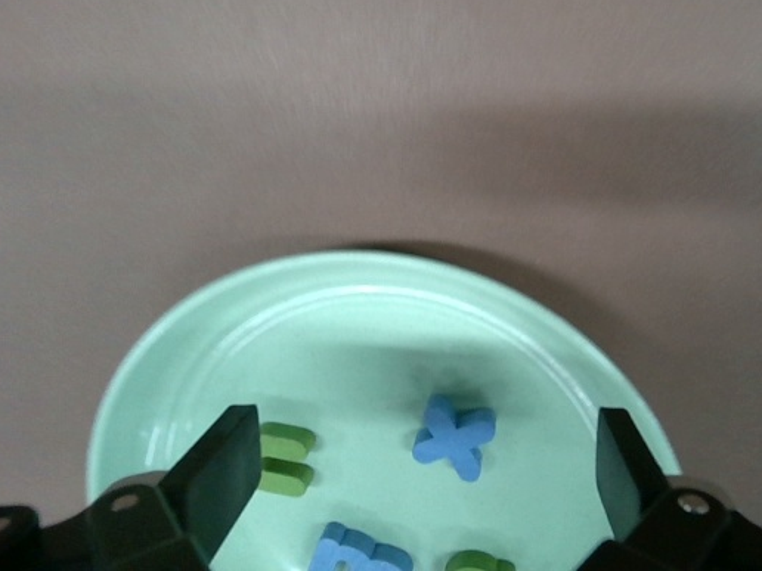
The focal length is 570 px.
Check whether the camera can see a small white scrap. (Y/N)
N
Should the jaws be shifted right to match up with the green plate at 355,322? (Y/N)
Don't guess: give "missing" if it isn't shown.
N
